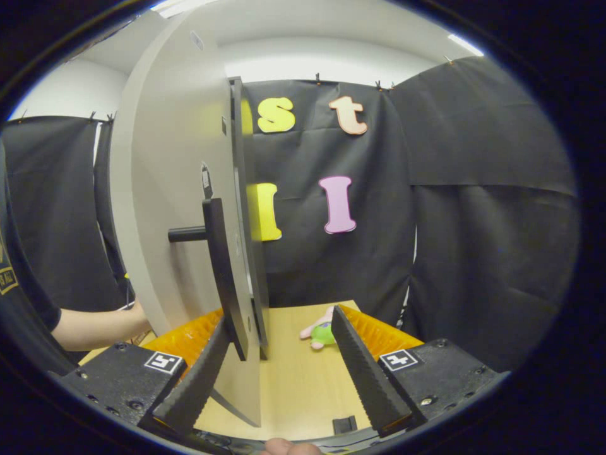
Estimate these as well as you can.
is the spot at (314, 122) nearer to camera compared to the spot at (400, 286)
True or false? -> true
Which sits closer to the camera, the spot at (197, 142) or the spot at (158, 246), in this frame? Use a full sentence. -> From the camera's viewpoint, the closer of the spot at (197, 142) and the spot at (158, 246) is the spot at (158, 246).
Please report the distance between the lens and the spot at (268, 94). Give it in centimeters. Use a full sentence. -> The z-distance from the camera to the spot at (268, 94) is 67.5 centimetres.
Based on this photo, what's the distance between the spot at (197, 142) and the spot at (268, 94)? Give it in centimeters. Use a full sentence. -> A straight line from the spot at (197, 142) to the spot at (268, 94) would be 75.4 centimetres long.
Find the depth of the spot at (317, 121). Give it in centimeters. Use a full sentence. -> The range from the camera to the spot at (317, 121) is 72.4 centimetres.
Depth reading at the spot at (341, 227)? Give it in centimeters. Use a full sentence. -> From where the picture was taken, the spot at (341, 227) is about 80.0 centimetres away.
Find the distance between the spot at (400, 286) and the spot at (317, 121). Give it in centimeters. Use a full sentence. -> The distance separating the spot at (400, 286) and the spot at (317, 121) is roughly 92.0 centimetres.
